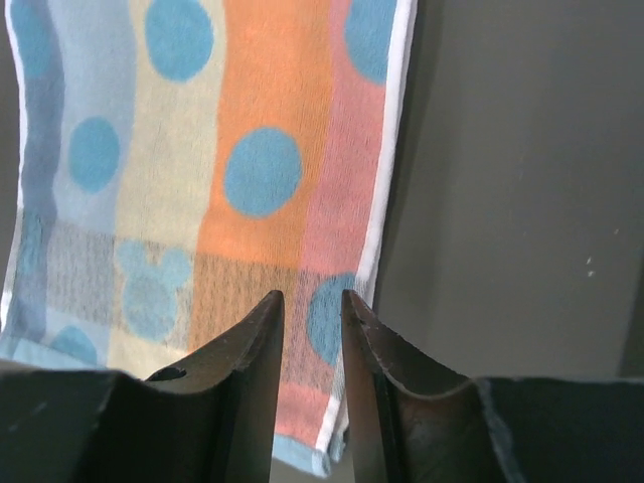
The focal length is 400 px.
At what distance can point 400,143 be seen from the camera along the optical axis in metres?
0.182

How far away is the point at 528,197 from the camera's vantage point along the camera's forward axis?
16.4 centimetres

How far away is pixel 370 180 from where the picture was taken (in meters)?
0.181

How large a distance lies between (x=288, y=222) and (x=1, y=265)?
24.8 cm

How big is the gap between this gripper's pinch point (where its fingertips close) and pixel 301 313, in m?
0.054

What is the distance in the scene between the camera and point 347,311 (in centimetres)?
12.0

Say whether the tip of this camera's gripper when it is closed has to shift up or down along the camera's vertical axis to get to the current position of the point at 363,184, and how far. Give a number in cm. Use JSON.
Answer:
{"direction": "up", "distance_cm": 4.8}

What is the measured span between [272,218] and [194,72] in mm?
96

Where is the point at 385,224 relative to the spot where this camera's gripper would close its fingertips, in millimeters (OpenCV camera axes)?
(34, -30, 38)

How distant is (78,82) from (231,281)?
172mm

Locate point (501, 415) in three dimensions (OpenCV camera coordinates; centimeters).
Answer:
(1.5, 1.4, 3.2)

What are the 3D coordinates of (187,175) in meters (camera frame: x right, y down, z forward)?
(-0.076, -0.039, 0.222)

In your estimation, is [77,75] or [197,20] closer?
[197,20]

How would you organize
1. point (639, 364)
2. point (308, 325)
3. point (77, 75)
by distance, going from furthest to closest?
point (77, 75) → point (308, 325) → point (639, 364)

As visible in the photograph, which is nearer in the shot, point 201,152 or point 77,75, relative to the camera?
point 201,152

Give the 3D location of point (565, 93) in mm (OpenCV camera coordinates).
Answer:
(98, -61, 158)

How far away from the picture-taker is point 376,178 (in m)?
0.180

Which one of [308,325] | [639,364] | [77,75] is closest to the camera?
[639,364]

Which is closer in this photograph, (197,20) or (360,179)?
(360,179)

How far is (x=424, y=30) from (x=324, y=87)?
0.167 ft

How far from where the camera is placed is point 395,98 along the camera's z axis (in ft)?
0.565

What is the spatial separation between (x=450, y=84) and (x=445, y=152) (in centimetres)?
3.0

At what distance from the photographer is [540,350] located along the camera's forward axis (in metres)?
0.165

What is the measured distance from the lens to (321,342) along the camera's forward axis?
19.7cm

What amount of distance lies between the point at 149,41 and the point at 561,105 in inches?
8.69

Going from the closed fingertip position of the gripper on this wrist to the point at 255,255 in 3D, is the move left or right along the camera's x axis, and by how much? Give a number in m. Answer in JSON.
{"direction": "left", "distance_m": 0.031}

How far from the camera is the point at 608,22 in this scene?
5.96 inches
